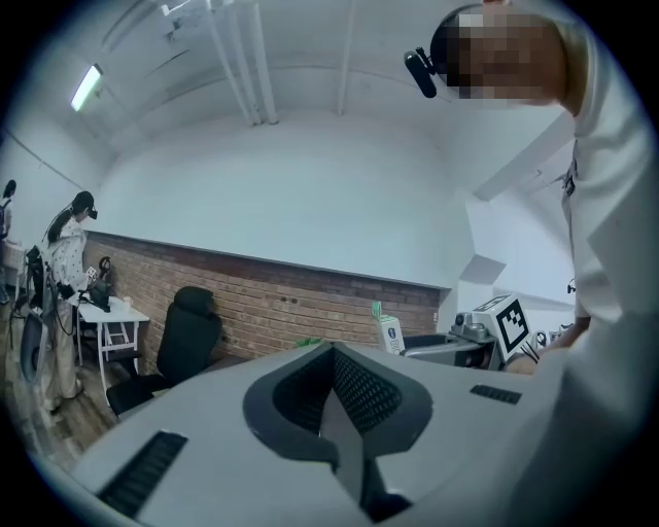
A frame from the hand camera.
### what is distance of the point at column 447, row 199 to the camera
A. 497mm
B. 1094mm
B. 1094mm

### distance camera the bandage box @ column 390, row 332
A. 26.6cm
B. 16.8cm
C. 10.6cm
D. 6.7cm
B. 16.8cm

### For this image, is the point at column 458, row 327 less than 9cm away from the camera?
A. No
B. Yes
A. No

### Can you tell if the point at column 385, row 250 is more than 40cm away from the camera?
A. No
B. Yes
B. Yes

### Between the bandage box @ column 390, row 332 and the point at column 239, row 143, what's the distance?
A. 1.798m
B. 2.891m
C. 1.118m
A. 1.798m

